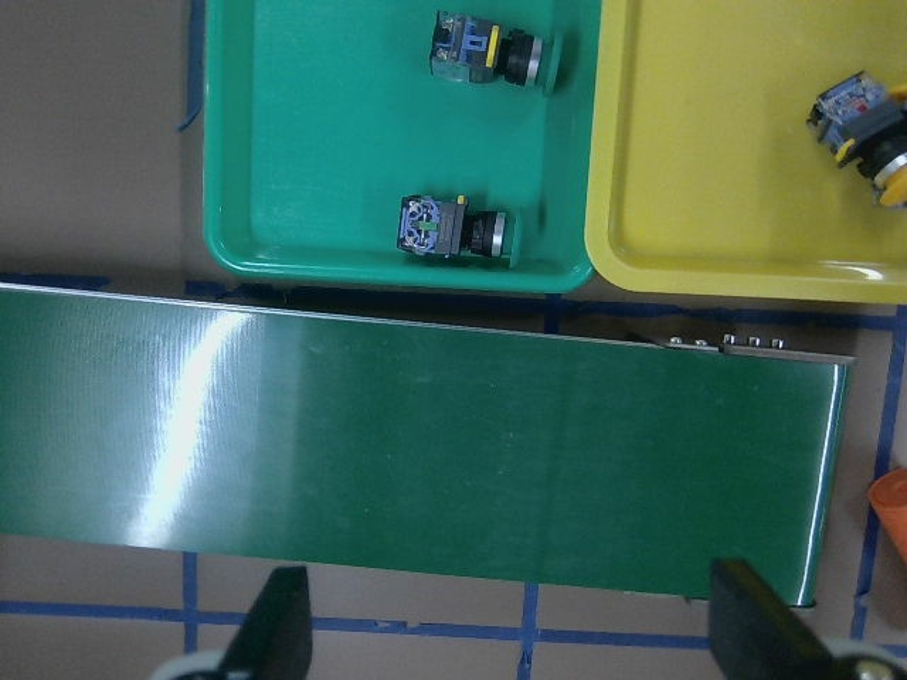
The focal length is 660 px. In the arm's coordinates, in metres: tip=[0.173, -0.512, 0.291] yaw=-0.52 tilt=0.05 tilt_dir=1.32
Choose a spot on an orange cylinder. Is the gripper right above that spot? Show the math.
Orange cylinder: at (886, 488)
Where the gripper would land: (483, 414)
Error right in the picture ≈ 0.280 m
Error up in the picture ≈ -0.072 m
Picture right, in the arm's axes = (cos(yaw), sin(yaw)) = (cos(-0.52), sin(-0.52)) = (0.868, -0.497)
Picture up, in the arm's axes = (-sin(yaw), cos(yaw)) = (0.497, 0.868)
Move = error right * picture right + error up * picture up = 0.280 * (0.868, -0.497) + (-0.072) * (0.497, 0.868) = (0.207, -0.202) m
Goal = tip + move = (0.173, -0.512) + (0.207, -0.202) = (0.380, -0.714) m
Length of the move = sqrt(0.207^2 + (-0.202)^2) = 0.289 m
Lined up (within 0.02 m)? 0.289 >= 0.02, so no
